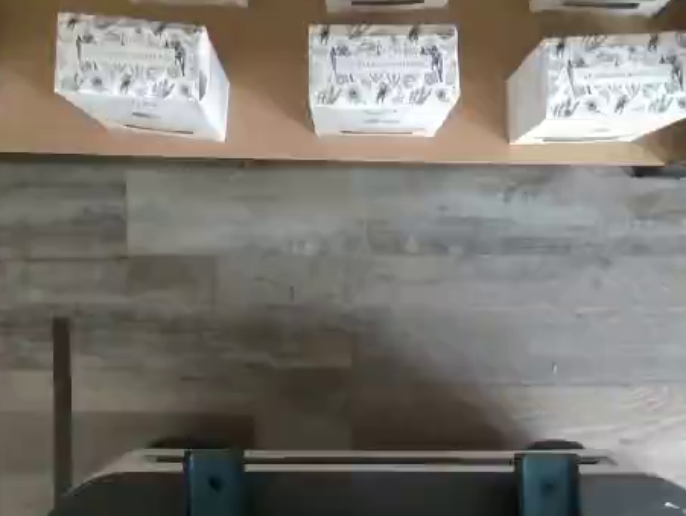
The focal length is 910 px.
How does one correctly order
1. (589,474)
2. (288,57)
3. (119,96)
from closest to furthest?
1. (589,474)
2. (119,96)
3. (288,57)

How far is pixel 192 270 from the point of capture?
1005mm

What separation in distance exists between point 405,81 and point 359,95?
0.039 meters

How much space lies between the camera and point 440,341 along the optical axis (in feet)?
3.285

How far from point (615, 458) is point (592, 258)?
1.096ft

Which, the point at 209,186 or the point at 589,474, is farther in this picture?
the point at 209,186

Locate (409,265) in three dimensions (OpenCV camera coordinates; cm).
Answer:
(7.3, 0.8, 100.4)

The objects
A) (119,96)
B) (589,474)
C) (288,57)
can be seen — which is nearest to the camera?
(589,474)

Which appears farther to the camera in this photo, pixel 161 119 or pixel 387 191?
pixel 387 191

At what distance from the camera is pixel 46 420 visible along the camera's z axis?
999mm

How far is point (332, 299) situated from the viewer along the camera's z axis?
1.003 m

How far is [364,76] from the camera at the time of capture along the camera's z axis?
2.504 ft

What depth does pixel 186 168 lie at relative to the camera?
1.009m

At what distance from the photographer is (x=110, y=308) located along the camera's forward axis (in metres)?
1.003

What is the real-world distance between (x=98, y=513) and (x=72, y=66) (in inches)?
14.24

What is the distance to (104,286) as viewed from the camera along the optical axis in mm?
1004

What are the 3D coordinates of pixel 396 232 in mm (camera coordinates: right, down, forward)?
(58, -28, 1006)

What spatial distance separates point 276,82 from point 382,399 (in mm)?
357

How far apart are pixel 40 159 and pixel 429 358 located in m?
0.482

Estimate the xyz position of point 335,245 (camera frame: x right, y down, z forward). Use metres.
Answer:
(-0.008, -0.013, 1.005)

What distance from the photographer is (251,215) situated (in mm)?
1007

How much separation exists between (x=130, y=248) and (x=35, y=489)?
28.4cm
